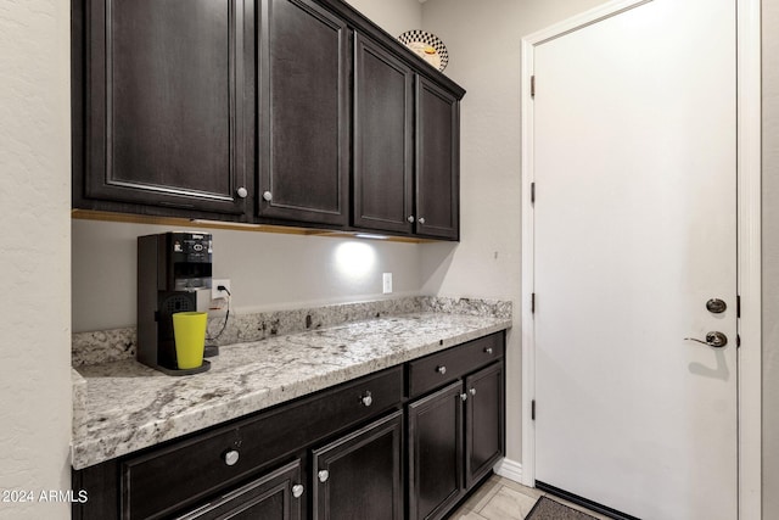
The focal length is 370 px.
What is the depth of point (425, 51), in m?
2.35
